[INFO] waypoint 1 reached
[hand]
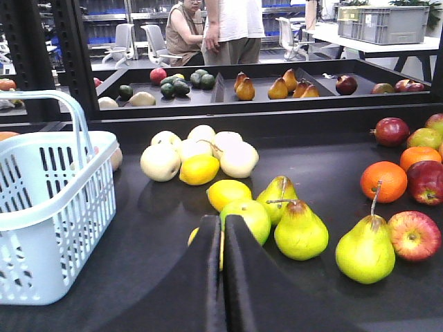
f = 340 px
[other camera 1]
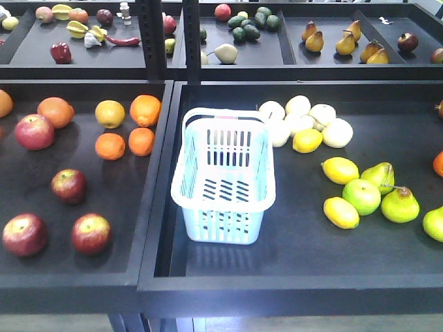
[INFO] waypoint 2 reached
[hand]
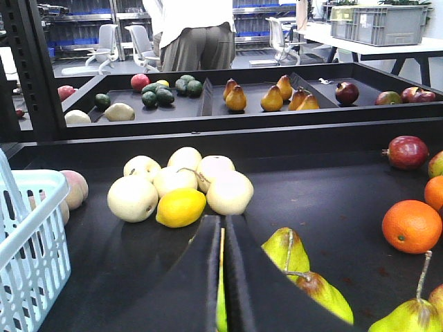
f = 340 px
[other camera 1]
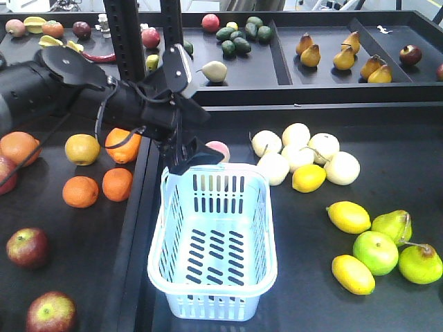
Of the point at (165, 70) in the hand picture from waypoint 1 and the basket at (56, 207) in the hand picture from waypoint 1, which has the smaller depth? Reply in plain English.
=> The basket at (56, 207) in the hand picture from waypoint 1, I think.
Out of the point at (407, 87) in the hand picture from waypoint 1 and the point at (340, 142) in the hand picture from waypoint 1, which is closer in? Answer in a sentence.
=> The point at (340, 142) in the hand picture from waypoint 1 is closer.
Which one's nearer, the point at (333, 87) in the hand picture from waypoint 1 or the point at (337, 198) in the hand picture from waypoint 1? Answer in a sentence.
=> The point at (337, 198) in the hand picture from waypoint 1 is nearer.
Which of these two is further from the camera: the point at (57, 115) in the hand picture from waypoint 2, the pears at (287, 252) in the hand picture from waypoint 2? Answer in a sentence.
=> I think the point at (57, 115) in the hand picture from waypoint 2.
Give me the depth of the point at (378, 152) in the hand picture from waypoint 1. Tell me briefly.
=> 0.864 m from the camera.
